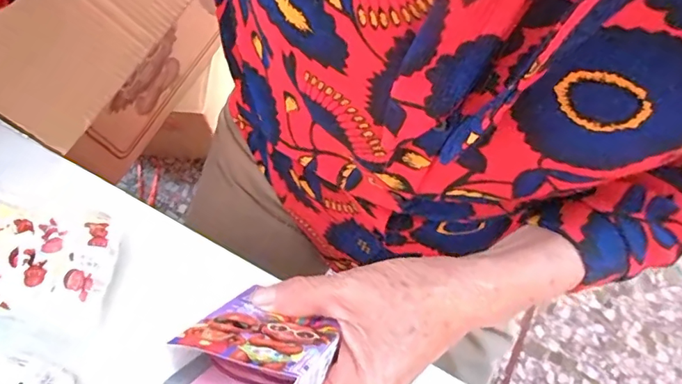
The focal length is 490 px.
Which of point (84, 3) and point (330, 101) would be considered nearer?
point (330, 101)

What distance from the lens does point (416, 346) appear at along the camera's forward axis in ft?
0.81

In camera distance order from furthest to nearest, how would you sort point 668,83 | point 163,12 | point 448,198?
1. point 163,12
2. point 448,198
3. point 668,83

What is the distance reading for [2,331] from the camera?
1.213 feet

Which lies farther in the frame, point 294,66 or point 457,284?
point 294,66

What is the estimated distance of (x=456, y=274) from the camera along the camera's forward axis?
0.844 ft

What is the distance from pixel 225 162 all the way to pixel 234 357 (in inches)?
13.53

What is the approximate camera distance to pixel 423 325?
24.8 cm

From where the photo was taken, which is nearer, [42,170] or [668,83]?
[668,83]

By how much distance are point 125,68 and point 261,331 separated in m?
0.32

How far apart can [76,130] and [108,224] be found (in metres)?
0.10

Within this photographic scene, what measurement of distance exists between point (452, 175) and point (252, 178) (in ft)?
0.91

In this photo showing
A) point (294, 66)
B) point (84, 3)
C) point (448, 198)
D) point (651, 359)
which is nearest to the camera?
point (294, 66)

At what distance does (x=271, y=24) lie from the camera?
10.30 inches

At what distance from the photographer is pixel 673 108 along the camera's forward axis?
214mm

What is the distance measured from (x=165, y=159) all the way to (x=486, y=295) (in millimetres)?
979

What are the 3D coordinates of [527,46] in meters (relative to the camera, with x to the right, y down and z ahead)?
(0.086, -0.068, 0.233)

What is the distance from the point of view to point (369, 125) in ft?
0.99

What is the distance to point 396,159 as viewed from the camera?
316 mm

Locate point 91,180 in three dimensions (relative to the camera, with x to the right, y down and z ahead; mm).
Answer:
(-212, -10, 400)

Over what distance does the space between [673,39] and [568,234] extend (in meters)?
0.12

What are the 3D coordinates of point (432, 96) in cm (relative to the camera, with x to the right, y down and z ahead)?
(4.7, -5.0, 25.8)

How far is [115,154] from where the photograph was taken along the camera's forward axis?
770mm
